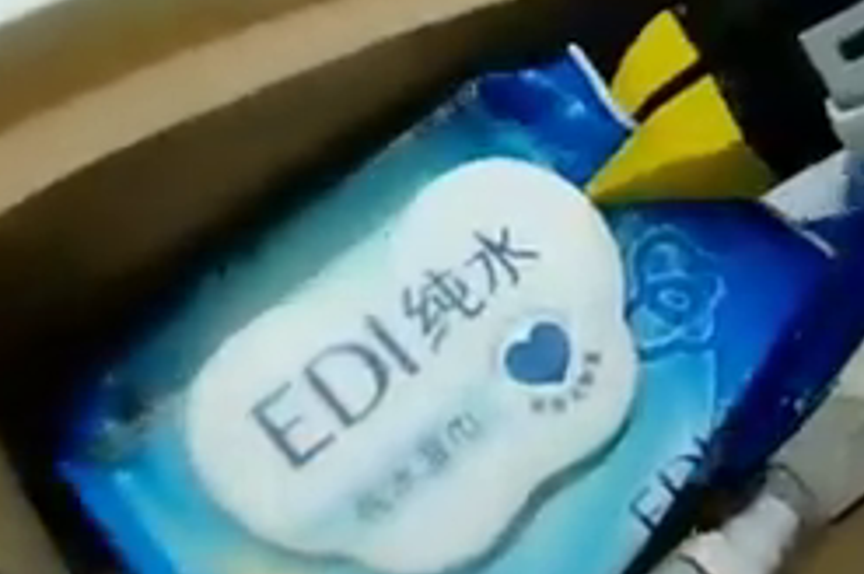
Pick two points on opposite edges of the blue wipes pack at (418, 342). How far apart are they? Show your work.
Physical size: about 11.0 cm
Edge pixels: (297, 213), (627, 566)
Size in the image = sqrt((627 - 297)^2 + (566 - 213)^2) = 483 px
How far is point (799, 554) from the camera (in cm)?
16.5
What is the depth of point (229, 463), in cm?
14.7
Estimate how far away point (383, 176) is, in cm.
17.8
